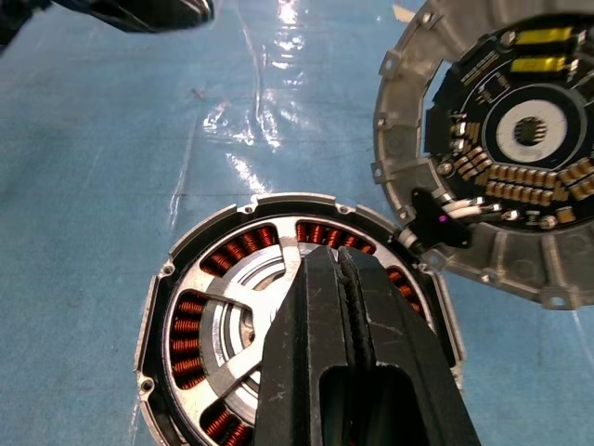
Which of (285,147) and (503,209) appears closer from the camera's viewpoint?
(503,209)

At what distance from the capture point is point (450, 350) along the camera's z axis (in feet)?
0.337

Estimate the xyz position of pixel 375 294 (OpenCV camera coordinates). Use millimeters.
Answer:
(16, 14, 72)

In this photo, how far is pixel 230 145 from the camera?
194 mm

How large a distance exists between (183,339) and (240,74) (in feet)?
0.590

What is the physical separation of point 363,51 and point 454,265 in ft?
0.632

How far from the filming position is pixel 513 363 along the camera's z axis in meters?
0.133

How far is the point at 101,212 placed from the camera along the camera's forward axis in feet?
0.538

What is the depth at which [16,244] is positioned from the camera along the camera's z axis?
15.2 centimetres

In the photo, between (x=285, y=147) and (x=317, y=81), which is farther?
(x=317, y=81)

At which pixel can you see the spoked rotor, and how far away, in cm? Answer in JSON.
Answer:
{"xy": [243, 311], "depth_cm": 11.3}

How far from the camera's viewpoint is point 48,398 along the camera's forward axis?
11.9cm

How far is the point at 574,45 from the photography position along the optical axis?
0.282 feet

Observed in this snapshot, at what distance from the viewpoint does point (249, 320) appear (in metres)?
0.113

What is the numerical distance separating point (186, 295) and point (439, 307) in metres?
0.077

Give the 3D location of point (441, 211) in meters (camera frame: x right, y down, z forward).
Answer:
(0.046, -0.004, 0.113)

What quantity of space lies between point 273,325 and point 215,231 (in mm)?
60

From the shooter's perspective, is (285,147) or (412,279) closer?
(412,279)
